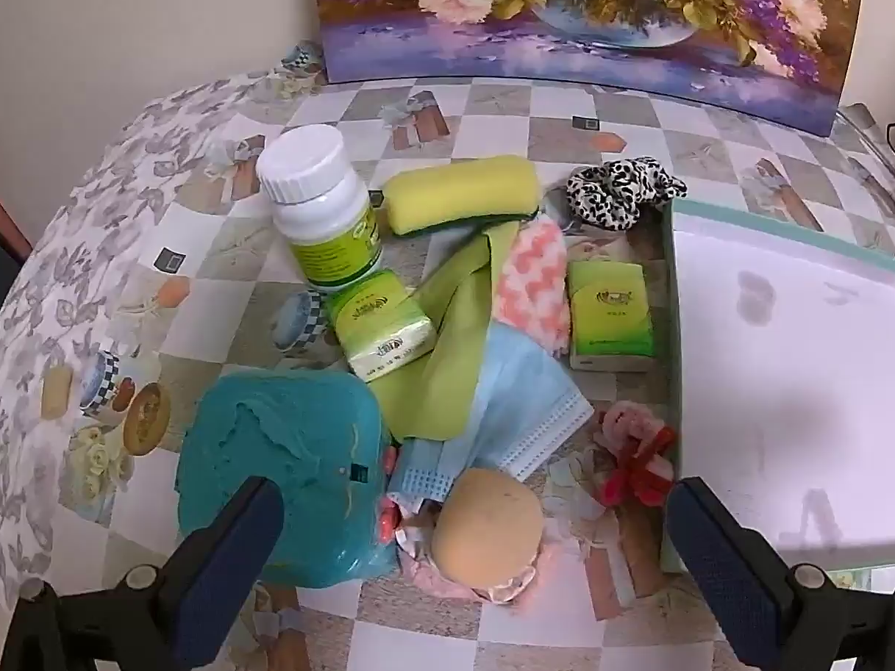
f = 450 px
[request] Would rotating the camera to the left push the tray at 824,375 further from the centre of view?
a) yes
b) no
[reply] a
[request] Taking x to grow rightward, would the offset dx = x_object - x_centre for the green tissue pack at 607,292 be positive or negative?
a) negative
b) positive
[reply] b
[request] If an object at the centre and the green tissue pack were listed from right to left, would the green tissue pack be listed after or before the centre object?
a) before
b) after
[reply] a
